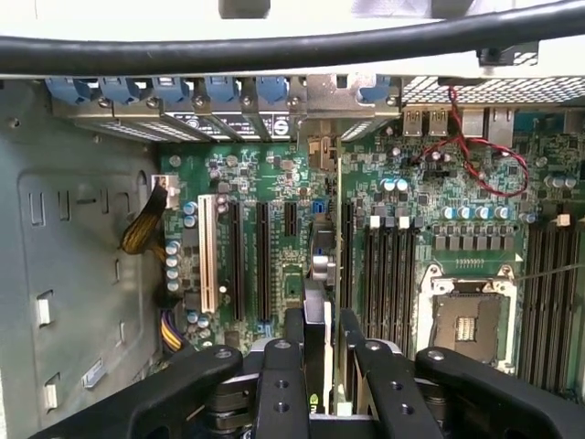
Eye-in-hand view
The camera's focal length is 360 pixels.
What is the depth value of the motherboard at pixel (265, 183)? (in cm) Digits only. -> 26.7
How far off is the point at (120, 273) from whoever took this picture? (in cm) Digits only. -> 21.9
the depth at the point at (275, 173)? (in cm) Digits only. -> 26.6
I want to know how far the point at (553, 281) is from the camera. (in cm) Digits only. -> 27.0
The point at (351, 259) — depth? (in cm) Digits only. -> 26.6
How far into the scene is the point at (424, 337), counting from the camera? (in cm) Digits only. -> 27.7
Where along the depth axis is the point at (547, 376), counting from the camera? (in cm) Digits only. -> 28.1
Estimate the camera's range to the point at (487, 227). (in cm) Digits only. -> 26.9
